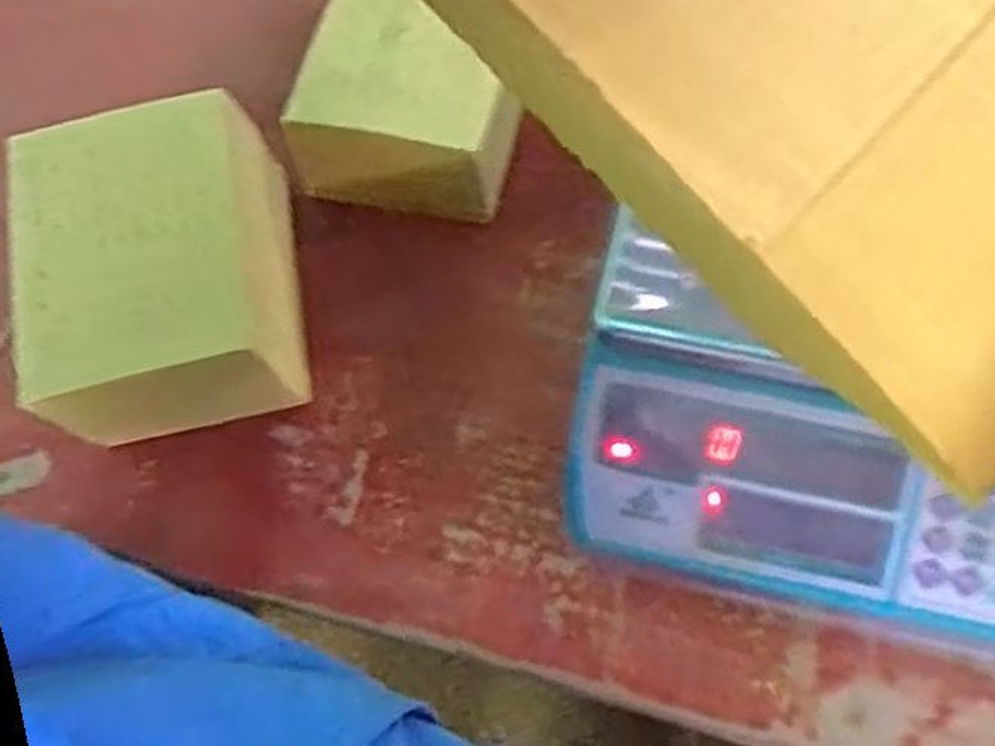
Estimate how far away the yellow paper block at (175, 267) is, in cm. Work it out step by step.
Opposite edges: (158, 100), (158, 437)
True span ≈ 18.6 cm
Apparent span = 437 - 100 = 337 px
Focal length ≈ 1040 px
Distance from the camera = focal length * true span / apparent span = 1040 * 18.6 / 337 = 57.4 cm
